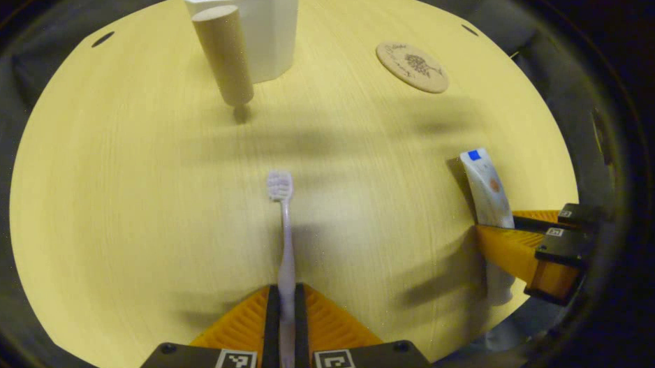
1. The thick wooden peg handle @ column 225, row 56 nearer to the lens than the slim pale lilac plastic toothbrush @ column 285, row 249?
yep
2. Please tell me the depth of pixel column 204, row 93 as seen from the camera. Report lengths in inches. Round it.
I'd estimate 6 inches.
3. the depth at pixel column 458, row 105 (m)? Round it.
It's roughly 0.22 meters from the lens.
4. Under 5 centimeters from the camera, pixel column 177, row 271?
nope
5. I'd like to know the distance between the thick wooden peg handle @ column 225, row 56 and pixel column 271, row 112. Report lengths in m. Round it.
The distance is about 0.08 meters.
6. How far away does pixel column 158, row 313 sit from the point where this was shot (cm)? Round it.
Around 10 centimeters.
